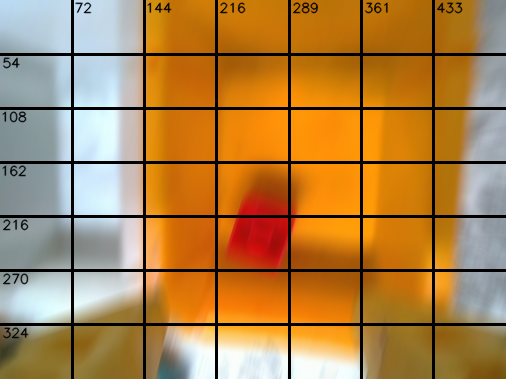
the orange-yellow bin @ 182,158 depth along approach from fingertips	7 cm
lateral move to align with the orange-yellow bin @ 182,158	3 cm to the left
